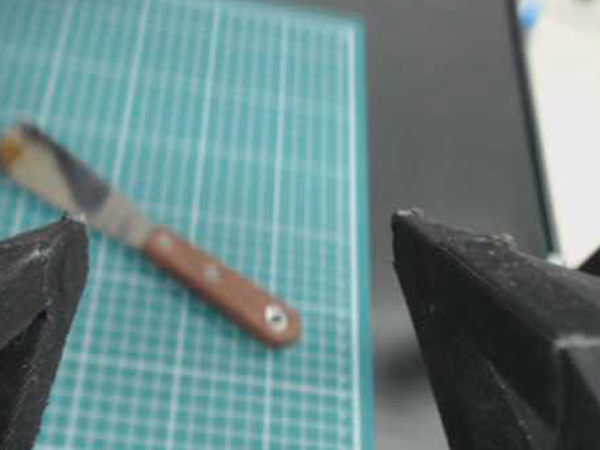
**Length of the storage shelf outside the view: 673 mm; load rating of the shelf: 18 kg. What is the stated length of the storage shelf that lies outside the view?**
673 mm

**What's the distance from my viewpoint to the scraper at (x=152, y=241)? Reply in plain English.**
About 47.3 centimetres.

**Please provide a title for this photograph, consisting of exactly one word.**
Workbench

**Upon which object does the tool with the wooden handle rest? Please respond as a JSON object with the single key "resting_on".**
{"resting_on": "green cutting mat"}

**Do you think the surface at (x=467, y=319) or the surface at (x=270, y=341) is closer to the camera? Reply in plain English.**
The nearer one is the surface at (x=467, y=319).

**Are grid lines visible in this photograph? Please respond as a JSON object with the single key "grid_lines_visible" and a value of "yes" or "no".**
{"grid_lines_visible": "yes"}

